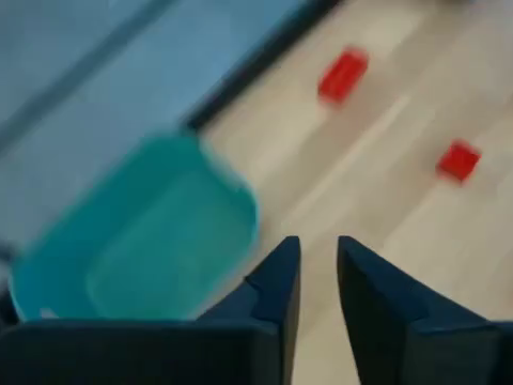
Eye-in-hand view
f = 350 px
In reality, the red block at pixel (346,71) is 1.4 inches wide.
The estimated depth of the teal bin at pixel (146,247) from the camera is 14.7 inches.
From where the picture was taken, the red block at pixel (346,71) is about 16.0 inches away.
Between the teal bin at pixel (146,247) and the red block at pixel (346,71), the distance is 11.9 inches.
